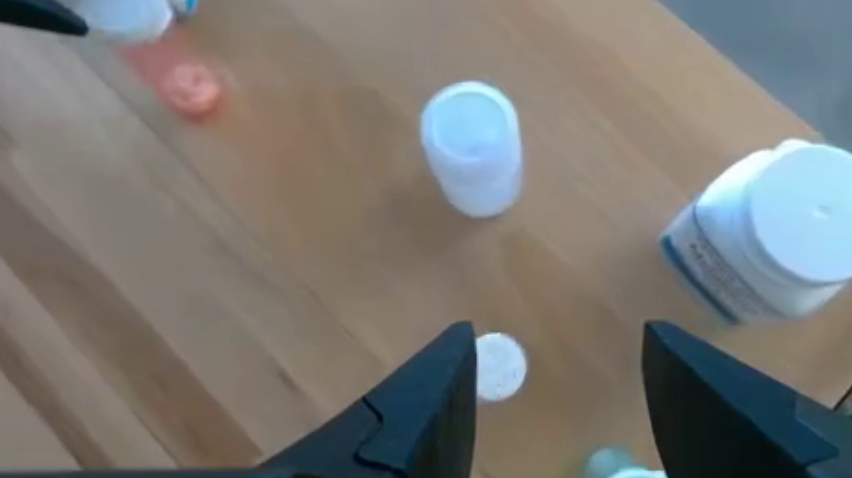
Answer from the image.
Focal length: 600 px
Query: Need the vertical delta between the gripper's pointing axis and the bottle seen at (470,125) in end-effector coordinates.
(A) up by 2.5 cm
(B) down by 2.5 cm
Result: A
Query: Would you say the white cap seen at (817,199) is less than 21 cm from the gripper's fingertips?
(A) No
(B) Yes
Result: B
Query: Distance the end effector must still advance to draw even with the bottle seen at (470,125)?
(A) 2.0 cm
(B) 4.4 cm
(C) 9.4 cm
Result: C
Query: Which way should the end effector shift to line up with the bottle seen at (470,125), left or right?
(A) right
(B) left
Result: B
